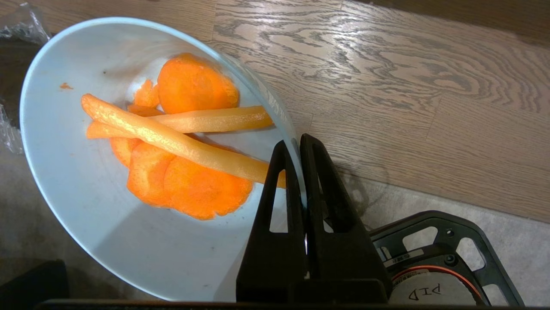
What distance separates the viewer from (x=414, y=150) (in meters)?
0.762

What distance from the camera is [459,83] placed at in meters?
0.696

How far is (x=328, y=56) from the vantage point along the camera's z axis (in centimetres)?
71.5

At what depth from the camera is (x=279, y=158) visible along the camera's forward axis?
0.110 metres

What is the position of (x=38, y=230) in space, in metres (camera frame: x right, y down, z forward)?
(-0.871, 0.271, 1.014)

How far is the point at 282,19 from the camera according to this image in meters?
0.706

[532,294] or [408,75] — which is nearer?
[408,75]

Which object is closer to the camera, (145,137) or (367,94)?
(145,137)

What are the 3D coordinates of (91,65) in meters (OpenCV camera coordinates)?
(-0.082, -0.041, 0.123)

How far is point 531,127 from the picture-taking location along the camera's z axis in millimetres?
706

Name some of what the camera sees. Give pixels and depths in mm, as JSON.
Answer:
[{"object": "dish", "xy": [77, 207], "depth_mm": 154}, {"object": "scraps", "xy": [188, 189], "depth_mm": 135}]

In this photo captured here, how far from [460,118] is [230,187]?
784 millimetres

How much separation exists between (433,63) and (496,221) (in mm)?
492

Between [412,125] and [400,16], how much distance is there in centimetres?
27.5

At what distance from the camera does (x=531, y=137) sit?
0.713 m

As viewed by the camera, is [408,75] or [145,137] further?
[408,75]

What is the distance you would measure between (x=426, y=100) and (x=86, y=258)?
124.2cm

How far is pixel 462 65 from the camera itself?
68.3 centimetres
